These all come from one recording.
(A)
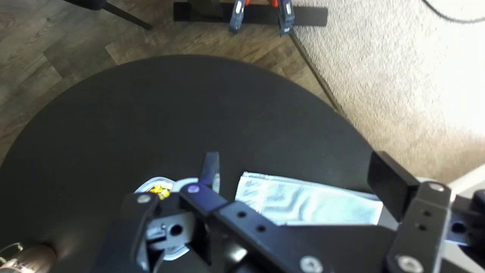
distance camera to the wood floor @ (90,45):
56 inches
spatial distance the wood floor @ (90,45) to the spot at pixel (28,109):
20 inches
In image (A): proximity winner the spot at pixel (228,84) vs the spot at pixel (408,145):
the spot at pixel (228,84)
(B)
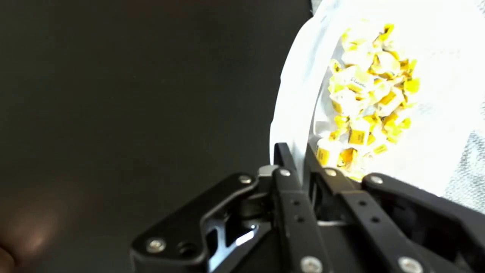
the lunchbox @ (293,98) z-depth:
6 inches
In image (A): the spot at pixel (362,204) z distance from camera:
24 inches
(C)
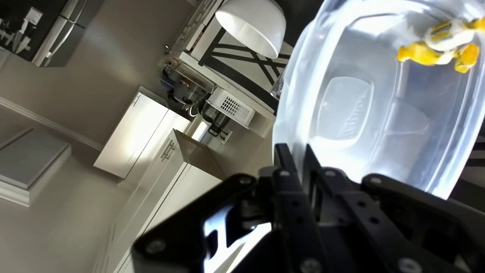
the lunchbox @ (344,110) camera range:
8 inches
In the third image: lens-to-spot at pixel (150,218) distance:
60 inches
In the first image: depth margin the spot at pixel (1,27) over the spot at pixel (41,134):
30 inches
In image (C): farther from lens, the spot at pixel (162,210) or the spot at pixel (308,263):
the spot at pixel (162,210)
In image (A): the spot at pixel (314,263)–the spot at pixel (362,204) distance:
24 inches
